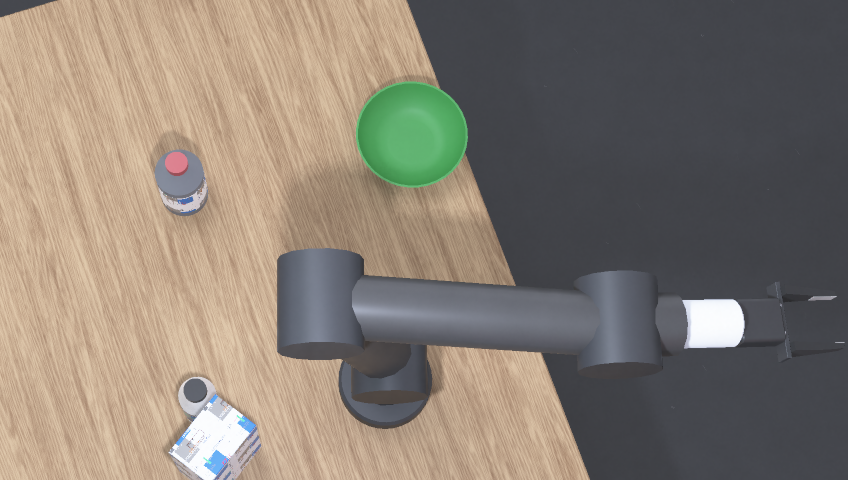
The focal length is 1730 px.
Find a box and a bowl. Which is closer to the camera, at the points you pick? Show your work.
Box: at (216, 443), depth ≈ 217.1 cm
Bowl: at (411, 134), depth ≈ 247.6 cm
Comparison: 217.1 < 247.6
Closer to the camera: box
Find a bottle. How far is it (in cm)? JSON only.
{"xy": [195, 396], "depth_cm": 222.9}
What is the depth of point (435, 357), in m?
2.393
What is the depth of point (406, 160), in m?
2.465
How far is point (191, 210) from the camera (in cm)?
241.0
